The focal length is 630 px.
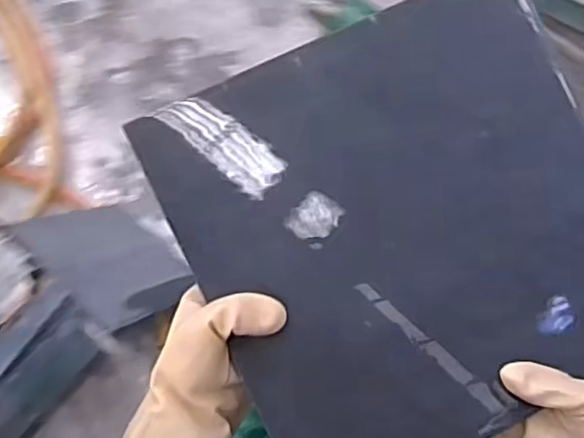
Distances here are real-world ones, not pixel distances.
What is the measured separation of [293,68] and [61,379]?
0.977 metres

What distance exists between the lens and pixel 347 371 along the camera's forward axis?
1.403ft

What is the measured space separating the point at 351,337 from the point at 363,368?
0.075ft

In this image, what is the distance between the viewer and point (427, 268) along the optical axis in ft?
1.427

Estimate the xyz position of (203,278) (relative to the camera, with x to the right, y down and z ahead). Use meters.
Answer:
(-0.059, 0.041, 0.433)

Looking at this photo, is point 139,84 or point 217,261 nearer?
point 217,261

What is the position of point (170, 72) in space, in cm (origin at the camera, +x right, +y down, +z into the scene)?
(-29.9, -36.6, 160.6)

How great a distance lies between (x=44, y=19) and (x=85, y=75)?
7.57 inches

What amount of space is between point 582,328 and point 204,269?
0.266 m

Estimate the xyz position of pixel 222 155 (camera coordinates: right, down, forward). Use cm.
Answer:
(-4.7, -4.3, 43.5)

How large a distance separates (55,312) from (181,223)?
75.6 centimetres

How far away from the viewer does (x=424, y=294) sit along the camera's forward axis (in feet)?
1.422

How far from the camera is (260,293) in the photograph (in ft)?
1.401

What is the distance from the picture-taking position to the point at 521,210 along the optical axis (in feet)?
1.395

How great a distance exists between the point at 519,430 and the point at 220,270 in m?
0.240

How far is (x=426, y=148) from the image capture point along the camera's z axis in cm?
43.7

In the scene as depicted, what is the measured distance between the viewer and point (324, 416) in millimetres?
425

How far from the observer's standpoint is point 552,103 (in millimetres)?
427

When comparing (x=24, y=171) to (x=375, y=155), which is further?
(x=24, y=171)

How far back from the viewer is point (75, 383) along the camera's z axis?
51.40 inches

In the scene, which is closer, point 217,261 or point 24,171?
point 217,261
